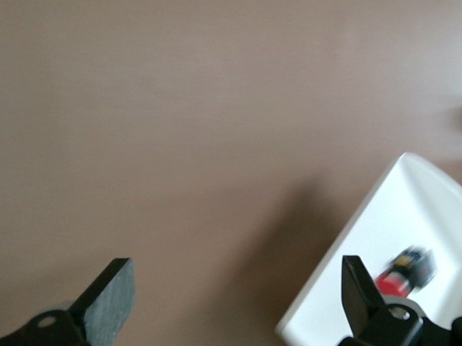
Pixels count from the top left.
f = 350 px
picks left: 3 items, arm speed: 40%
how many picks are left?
There are 3 items left to pick.
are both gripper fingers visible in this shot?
yes, both are visible
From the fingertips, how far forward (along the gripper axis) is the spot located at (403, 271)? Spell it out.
Twenty-four centimetres.
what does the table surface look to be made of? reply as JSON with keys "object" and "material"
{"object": "table surface", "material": "smooth wood or wood-look laminate"}
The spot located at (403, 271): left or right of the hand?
Right.
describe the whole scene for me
A wrist camera looks down at a plain brownish surface, with two dark gripper fingers at the bottom edge. A white open container sits at the lower right with a small red and dark object in it, partly behind the right finger. The rest of the surface is mostly bare, with a soft shadow beside the container.
